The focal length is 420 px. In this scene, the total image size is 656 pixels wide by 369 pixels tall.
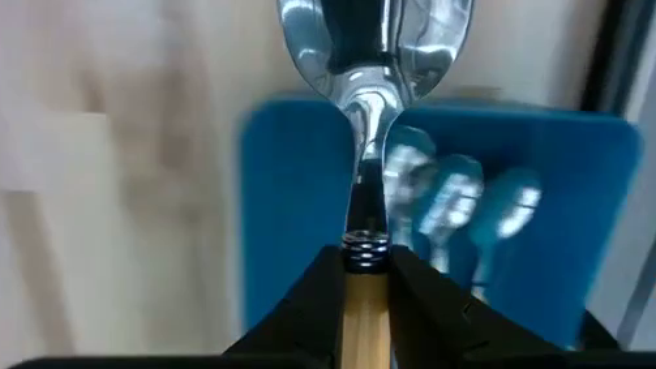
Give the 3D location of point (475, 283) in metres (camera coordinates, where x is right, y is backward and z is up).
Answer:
(0.105, -0.297, -0.070)

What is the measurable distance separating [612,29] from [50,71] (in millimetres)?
318

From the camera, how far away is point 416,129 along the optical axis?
24.0cm

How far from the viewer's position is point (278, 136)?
246 mm

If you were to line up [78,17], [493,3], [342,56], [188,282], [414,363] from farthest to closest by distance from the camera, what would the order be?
1. [188,282]
2. [493,3]
3. [78,17]
4. [342,56]
5. [414,363]

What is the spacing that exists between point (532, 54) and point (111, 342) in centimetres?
33.0

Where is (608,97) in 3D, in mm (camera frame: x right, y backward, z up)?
(174, -260, 54)

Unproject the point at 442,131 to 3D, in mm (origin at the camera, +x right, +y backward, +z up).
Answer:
(68, -251, 32)

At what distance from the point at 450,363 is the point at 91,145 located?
236 millimetres

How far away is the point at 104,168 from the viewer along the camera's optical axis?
0.800 feet

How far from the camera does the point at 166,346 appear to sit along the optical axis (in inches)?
11.57

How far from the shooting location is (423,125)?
0.805 feet

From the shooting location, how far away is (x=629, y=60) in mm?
250

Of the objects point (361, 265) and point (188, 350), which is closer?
point (361, 265)

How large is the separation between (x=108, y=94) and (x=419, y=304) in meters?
0.22

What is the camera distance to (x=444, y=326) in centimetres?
6.5

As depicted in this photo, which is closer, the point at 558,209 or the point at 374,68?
the point at 374,68

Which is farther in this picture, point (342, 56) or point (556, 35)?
point (556, 35)

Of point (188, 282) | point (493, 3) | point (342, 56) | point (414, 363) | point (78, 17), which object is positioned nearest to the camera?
point (414, 363)

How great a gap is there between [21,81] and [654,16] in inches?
13.89

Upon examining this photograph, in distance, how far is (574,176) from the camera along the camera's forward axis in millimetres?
254

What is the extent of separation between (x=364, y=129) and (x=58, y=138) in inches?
7.98

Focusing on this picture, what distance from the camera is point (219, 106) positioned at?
0.24m
